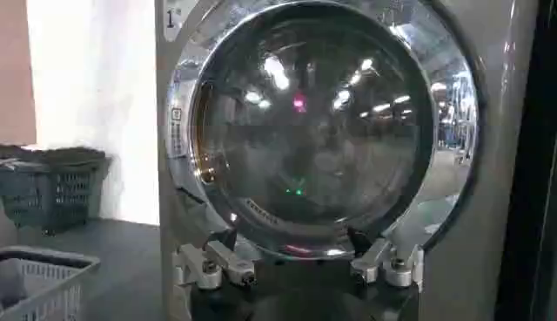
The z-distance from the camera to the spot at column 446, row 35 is 0.47 m.
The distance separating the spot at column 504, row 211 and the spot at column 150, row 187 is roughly 1.71 m.
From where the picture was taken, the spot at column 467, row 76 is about 0.47 m away.
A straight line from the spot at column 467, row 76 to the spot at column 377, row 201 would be 0.27 m long.
